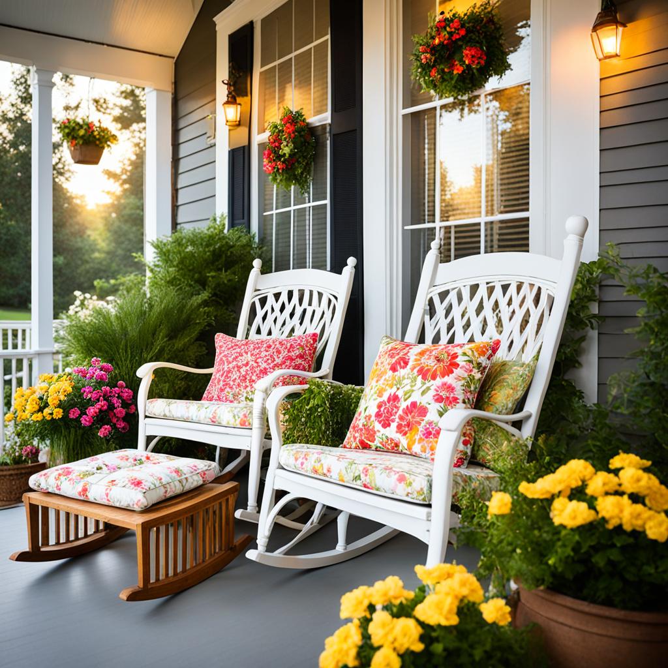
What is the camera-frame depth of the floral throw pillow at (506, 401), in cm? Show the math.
Edge pixels: (514, 360), (481, 465)
Real span parallel to the image plane ≈ 36.8 cm
Apparent span = √((514 − 481)² + (465 − 360)²) = 110 px
Focal length ≈ 670 px
Depth = focal length × real span ÷ apparent span = 670 × 36.8 ÷ 110 = 224.1 cm
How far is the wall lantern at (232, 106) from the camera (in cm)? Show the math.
Edge pixels: (227, 78), (235, 127)
Real span parallel to the image plane ≈ 32.4 cm
Apparent span = √((235 − 227)² + (127 − 78)²) = 50 px
Depth = focal length × real span ÷ apparent span = 670 × 32.4 ÷ 50 = 434.2 cm
